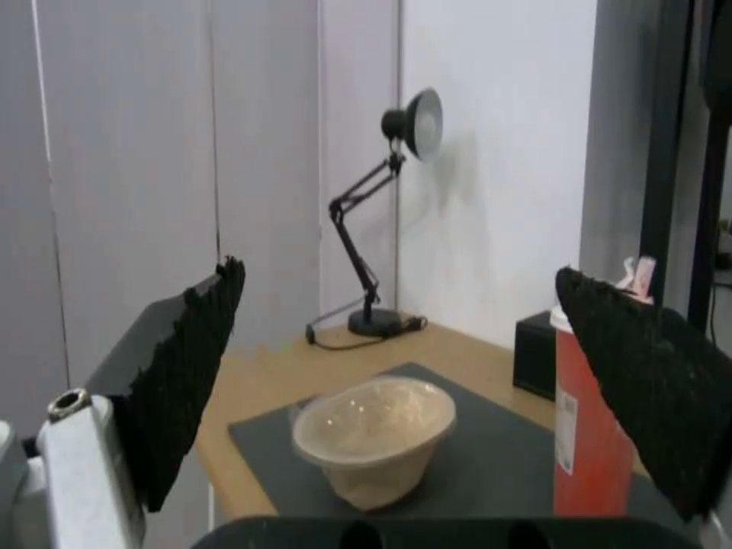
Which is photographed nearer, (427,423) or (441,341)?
(427,423)

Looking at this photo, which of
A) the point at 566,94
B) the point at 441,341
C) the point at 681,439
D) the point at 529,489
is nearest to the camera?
the point at 681,439

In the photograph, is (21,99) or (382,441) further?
(21,99)

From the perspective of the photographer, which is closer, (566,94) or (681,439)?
(681,439)

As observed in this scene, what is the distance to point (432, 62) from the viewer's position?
101.8 cm

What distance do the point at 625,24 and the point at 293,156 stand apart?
0.988m

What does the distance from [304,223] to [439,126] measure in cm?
66.4

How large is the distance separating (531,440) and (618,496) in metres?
0.205

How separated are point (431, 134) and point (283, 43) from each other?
69.3 centimetres

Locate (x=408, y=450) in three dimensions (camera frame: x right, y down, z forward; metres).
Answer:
(0.042, 0.134, 0.375)

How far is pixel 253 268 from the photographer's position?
1.255 meters

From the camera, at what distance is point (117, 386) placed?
0.069 m

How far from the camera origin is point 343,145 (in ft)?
4.300

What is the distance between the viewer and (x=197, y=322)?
91 millimetres

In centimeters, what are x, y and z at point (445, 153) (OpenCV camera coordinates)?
(21.5, -24.8, 100.4)

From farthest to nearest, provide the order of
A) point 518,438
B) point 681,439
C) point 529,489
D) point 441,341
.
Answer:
point 441,341
point 518,438
point 529,489
point 681,439

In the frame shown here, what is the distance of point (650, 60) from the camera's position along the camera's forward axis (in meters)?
0.825

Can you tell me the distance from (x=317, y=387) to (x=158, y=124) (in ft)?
2.488

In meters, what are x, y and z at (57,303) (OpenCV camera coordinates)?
(-0.798, 0.056, 0.945)

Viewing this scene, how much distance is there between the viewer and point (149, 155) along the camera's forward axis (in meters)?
1.016

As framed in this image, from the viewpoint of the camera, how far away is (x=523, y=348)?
676 millimetres

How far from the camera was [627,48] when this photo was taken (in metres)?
0.773

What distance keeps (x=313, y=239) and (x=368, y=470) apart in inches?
43.44
